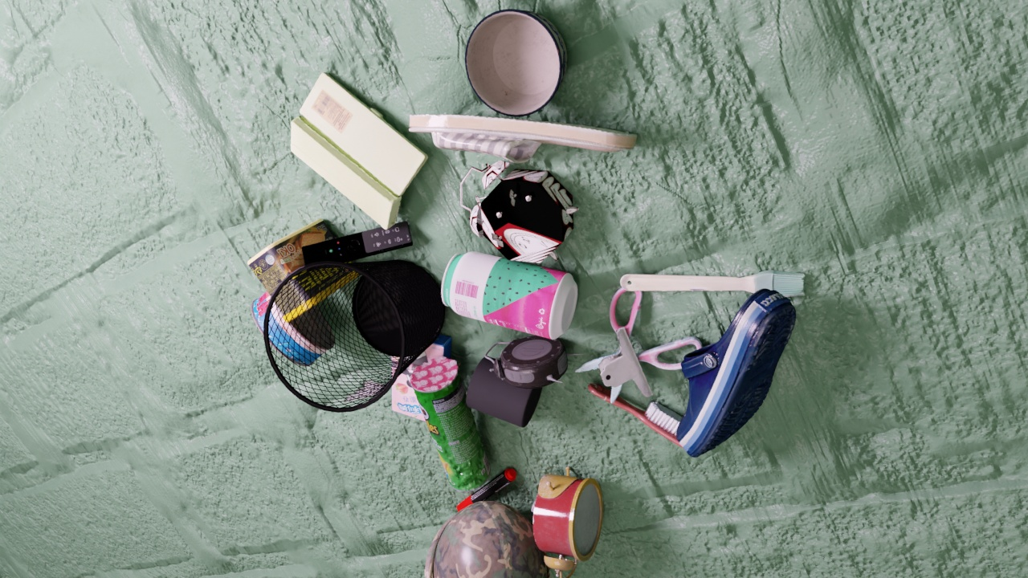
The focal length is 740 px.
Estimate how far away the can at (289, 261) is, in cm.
106.2
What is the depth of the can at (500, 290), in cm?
96.9
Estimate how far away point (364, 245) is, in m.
1.014
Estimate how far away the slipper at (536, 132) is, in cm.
86.0
